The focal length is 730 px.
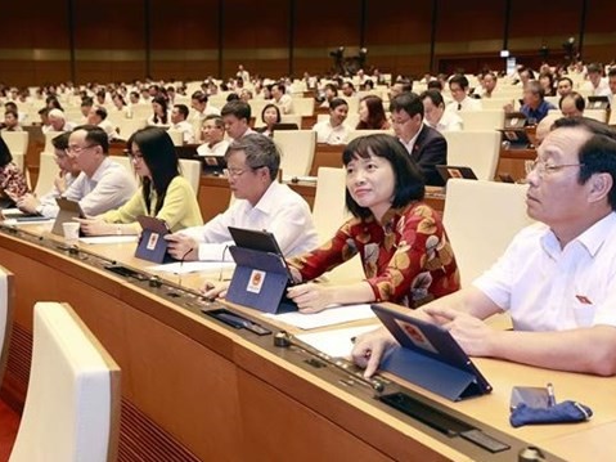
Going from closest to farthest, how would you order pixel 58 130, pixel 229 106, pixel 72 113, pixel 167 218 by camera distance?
pixel 167 218 < pixel 229 106 < pixel 58 130 < pixel 72 113

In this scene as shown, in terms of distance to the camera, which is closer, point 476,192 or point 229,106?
point 476,192

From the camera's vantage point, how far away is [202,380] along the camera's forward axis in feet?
5.55

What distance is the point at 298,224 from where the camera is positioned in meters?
2.49

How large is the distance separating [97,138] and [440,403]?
9.54 feet

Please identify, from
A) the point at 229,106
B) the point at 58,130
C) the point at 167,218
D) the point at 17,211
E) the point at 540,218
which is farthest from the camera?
the point at 58,130

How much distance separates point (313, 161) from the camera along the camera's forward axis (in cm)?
549

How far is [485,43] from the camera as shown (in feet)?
53.6

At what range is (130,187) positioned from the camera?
3.69 metres

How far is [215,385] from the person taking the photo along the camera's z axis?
5.35ft

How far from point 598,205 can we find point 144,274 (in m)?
1.30

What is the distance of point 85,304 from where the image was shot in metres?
2.34

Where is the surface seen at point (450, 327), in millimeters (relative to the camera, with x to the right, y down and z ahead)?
(275, 186, 1395)

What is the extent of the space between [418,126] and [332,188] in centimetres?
116

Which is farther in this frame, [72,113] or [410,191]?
[72,113]

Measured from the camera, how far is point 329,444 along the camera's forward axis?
1.20 metres

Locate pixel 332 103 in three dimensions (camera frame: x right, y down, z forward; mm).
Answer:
(222, -1153, 6602)

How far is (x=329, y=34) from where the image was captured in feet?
58.8

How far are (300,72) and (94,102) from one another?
26.6ft

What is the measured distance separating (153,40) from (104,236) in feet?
54.8

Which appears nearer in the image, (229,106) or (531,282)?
(531,282)

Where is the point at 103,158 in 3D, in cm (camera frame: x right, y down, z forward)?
(-103, -36, 372)

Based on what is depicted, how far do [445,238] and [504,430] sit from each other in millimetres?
941
